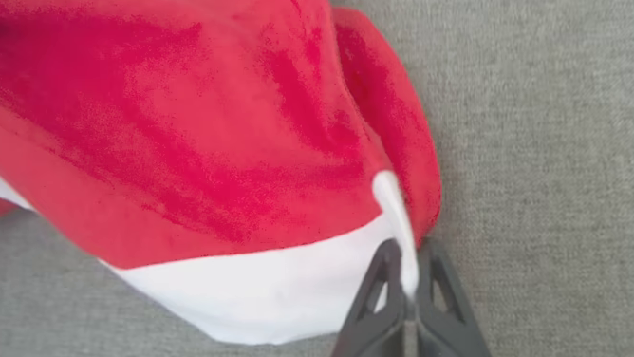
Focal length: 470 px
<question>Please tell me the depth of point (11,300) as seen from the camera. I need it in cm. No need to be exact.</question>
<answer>18 cm</answer>
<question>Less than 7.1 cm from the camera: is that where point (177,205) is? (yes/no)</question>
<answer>No</answer>
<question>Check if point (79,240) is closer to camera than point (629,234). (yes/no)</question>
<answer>No</answer>
